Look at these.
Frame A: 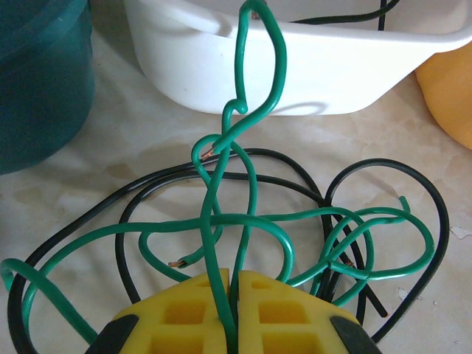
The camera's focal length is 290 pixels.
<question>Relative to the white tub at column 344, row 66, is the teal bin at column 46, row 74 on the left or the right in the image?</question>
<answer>Left</answer>
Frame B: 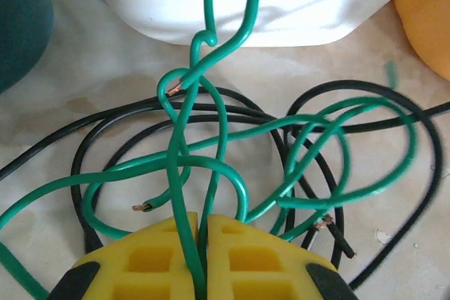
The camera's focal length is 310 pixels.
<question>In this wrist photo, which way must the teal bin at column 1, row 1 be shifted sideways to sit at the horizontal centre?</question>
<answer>Right</answer>
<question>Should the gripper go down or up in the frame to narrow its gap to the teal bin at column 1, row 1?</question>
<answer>Up</answer>
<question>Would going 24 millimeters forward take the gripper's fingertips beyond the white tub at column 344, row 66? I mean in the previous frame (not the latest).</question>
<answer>No</answer>
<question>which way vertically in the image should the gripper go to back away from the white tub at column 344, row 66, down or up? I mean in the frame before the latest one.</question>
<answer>Down</answer>
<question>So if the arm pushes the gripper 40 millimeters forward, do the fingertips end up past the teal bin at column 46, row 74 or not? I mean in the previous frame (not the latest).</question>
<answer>Yes</answer>
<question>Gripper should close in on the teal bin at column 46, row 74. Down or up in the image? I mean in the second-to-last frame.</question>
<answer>Up</answer>
